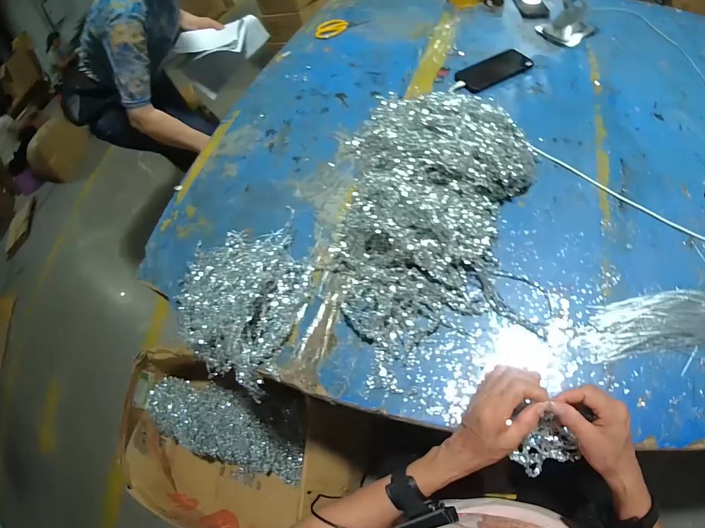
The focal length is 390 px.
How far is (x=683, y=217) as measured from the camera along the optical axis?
1.387 feet

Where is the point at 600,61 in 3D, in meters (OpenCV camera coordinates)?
(0.525, -0.443, 0.628)

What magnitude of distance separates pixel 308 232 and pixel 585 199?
43.6 centimetres

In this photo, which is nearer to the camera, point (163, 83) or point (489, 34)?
point (489, 34)

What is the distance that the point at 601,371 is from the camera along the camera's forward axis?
384mm

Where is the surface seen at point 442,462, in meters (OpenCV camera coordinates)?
(0.081, 0.209, 0.356)

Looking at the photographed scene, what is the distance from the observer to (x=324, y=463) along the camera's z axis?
2.798ft

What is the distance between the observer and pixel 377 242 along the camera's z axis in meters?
0.51

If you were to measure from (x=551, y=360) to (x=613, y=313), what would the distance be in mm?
104

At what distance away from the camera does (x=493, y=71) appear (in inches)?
27.07

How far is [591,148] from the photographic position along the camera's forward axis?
0.54m

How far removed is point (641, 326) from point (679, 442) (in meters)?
0.17

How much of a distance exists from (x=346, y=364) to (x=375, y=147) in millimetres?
301

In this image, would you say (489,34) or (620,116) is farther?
(489,34)

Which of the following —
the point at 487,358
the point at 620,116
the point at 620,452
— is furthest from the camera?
the point at 620,116

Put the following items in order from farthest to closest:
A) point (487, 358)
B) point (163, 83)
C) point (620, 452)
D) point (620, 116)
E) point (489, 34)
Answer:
point (163, 83) > point (489, 34) > point (620, 116) > point (487, 358) > point (620, 452)

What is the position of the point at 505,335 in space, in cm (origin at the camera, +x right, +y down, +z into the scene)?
(18.6, 9.3, 44.8)

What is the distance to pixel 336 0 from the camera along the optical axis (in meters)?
1.13

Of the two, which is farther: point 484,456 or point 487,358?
point 487,358

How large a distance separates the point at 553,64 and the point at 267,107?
25.66 inches

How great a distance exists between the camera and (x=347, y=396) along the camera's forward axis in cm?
47.4

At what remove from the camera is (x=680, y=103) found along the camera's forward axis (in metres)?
0.52

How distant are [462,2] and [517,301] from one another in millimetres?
871
